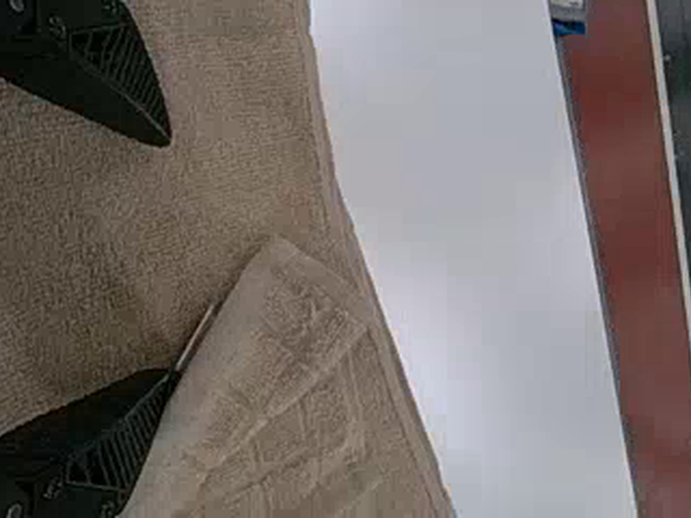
point [124, 232] camera distance: 7.2 inches
point [616, 283] distance to camera: 82.6 inches
point [605, 350] distance from lens: 16.3 inches
depth to point [588, 216]: 77.2 inches
farther from lens, point [443, 316] or point [240, 331]: Point [443, 316]
camera-to-point [461, 173] distance: 12.0 inches
point [461, 173] to point [443, 316] dist: 3.7 inches
